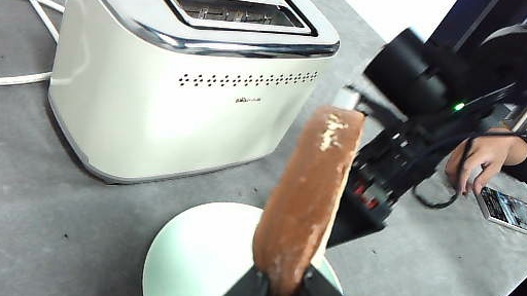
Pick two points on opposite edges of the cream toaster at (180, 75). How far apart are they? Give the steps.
True size ≈ 24.4 cm
Endpoints: (58, 47), (303, 103)
Size in the image = √((303 − 58)² + (103 − 47)²) = 251 px
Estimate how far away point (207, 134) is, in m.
0.453
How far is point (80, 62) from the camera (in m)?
0.399
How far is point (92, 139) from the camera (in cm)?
41.9
